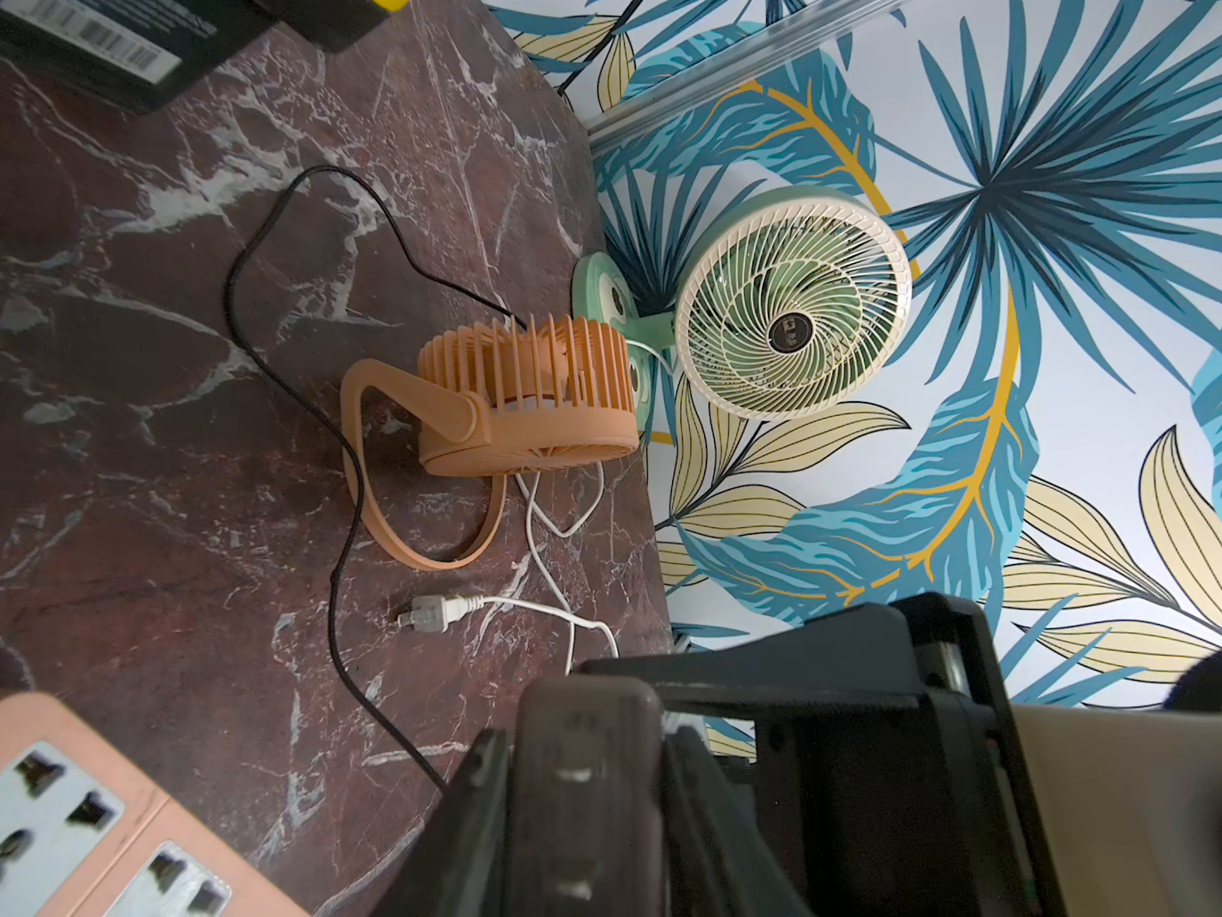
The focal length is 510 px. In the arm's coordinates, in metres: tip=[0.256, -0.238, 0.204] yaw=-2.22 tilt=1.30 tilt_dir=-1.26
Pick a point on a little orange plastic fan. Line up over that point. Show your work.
Little orange plastic fan: at (533, 397)
Where the gripper would land: (582, 747)
Gap right in the picture ≈ 0.088 m (measured in the arm's xy plane; from this camera angle, the point appears left of the landing spot)
Gap up in the picture ≈ 0.139 m
Picture right, in the arm's axes = (cos(yaw), sin(yaw)) = (cos(-2.22), sin(-2.22)) = (-0.605, -0.797)
Picture up, in the arm's axes = (-sin(yaw), cos(yaw)) = (0.797, -0.605)
Move = gap right × picture right + gap up × picture up = 0.088 × (-0.605, -0.797) + 0.139 × (0.797, -0.605) = (0.058, -0.154) m
Target = tip + move = (0.256, -0.238) + (0.058, -0.154) = (0.314, -0.392) m
Distance to move = √(0.058² + (-0.154)²) = 0.165 m
Lined up already (within 0.02 m)? 0.165 ≥ 0.02, so no
